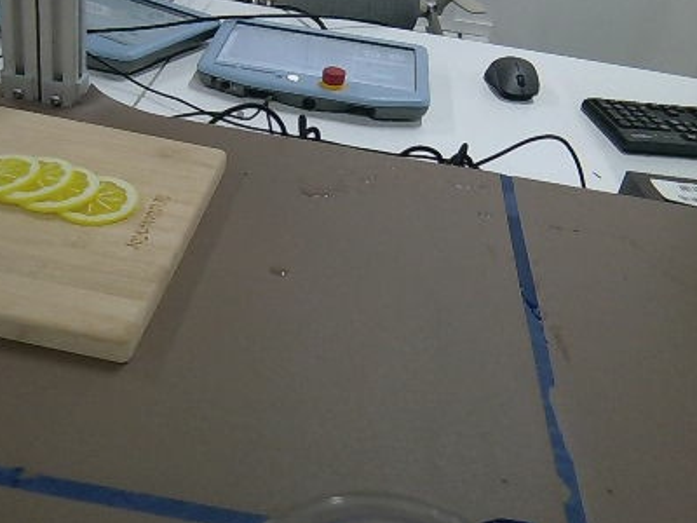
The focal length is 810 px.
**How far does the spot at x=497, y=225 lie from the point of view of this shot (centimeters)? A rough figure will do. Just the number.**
63

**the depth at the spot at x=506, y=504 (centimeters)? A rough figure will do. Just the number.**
40

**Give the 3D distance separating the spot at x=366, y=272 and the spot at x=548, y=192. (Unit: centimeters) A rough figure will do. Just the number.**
22

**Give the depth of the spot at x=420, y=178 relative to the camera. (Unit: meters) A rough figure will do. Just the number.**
0.67

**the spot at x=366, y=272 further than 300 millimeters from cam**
yes

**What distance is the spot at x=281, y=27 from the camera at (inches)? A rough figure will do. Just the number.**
45

